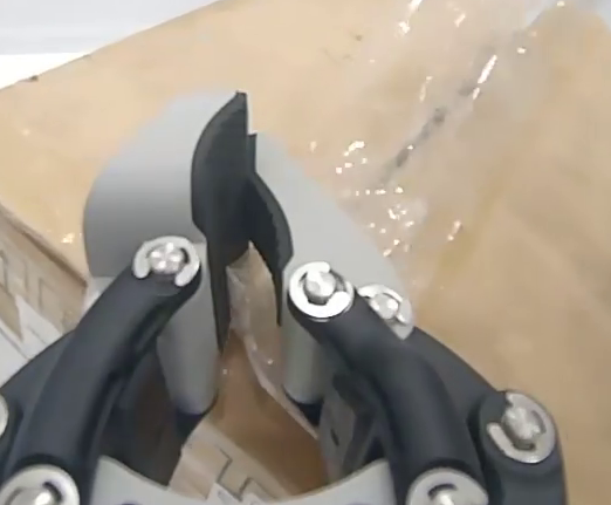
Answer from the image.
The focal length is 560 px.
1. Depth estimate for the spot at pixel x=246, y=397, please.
14.1 cm
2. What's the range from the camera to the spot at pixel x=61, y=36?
145.1 cm
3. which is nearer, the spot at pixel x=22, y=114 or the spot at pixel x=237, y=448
the spot at pixel x=237, y=448
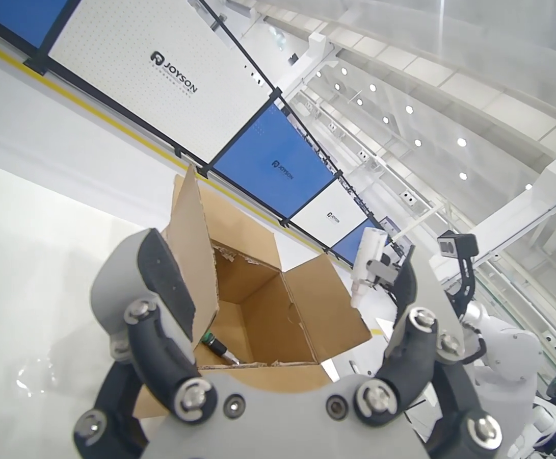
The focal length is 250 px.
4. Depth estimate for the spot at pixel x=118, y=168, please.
170.4 cm
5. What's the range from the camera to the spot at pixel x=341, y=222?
431.1 cm
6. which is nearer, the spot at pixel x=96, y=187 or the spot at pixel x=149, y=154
the spot at pixel x=96, y=187
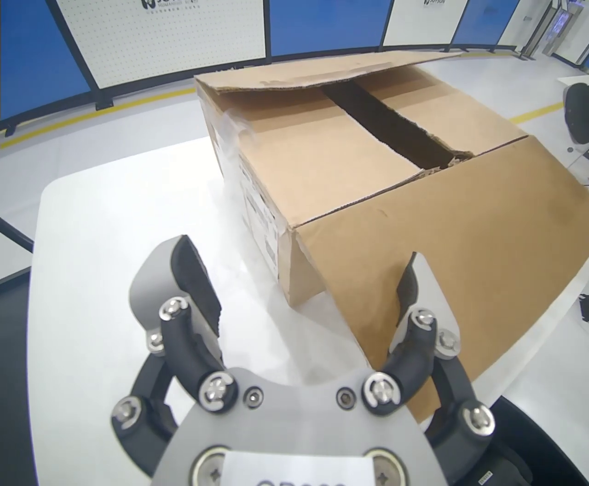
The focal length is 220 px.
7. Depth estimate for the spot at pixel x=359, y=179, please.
16.2 cm
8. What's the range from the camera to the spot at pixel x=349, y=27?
221.3 cm
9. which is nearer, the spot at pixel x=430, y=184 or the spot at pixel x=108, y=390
the spot at pixel x=430, y=184
